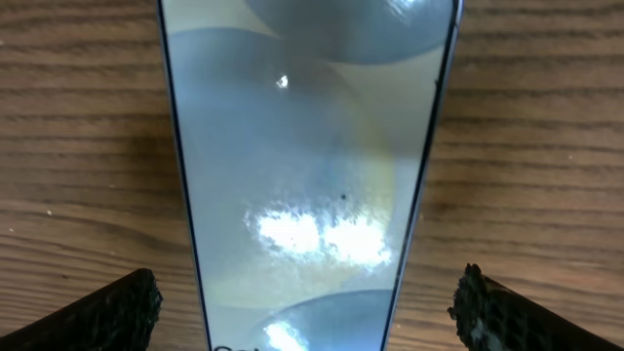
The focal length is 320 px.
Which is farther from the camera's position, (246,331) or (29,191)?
(246,331)

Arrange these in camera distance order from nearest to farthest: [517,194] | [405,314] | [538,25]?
[538,25], [517,194], [405,314]

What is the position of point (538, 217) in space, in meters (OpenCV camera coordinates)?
(0.080, 0.015, 0.110)

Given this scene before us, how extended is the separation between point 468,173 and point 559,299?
7.4cm

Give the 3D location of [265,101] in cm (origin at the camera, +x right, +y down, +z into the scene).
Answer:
(-1.3, -2.1, 8.9)

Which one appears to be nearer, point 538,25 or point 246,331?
point 538,25

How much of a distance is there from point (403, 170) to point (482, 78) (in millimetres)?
34

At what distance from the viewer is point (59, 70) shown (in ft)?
0.308

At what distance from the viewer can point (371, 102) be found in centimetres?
8.8

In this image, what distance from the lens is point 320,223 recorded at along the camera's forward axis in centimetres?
10.7

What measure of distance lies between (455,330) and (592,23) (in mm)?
120

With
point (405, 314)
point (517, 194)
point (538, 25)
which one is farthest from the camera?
point (405, 314)

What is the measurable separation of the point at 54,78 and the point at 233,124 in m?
0.057

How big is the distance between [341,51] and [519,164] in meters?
0.069

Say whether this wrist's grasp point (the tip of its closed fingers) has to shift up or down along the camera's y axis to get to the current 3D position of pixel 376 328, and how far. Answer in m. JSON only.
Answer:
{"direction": "down", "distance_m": 0.029}

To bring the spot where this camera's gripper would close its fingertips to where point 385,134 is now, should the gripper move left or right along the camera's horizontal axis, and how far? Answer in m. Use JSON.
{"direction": "right", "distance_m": 0.022}

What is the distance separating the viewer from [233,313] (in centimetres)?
13.0

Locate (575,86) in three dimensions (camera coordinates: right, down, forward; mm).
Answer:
(76, -26, 91)

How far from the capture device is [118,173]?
0.108 meters

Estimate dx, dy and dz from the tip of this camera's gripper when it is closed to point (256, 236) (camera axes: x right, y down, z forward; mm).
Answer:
(-18, -13, 15)

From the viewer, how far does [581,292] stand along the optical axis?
0.125m

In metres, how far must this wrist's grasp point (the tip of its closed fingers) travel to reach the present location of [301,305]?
0.034

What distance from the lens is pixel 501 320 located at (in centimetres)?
7.8

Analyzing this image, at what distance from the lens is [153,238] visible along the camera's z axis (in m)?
0.120

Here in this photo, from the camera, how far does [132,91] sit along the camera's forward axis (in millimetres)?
96

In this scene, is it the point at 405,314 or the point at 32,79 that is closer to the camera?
the point at 32,79

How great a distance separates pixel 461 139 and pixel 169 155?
0.311ft
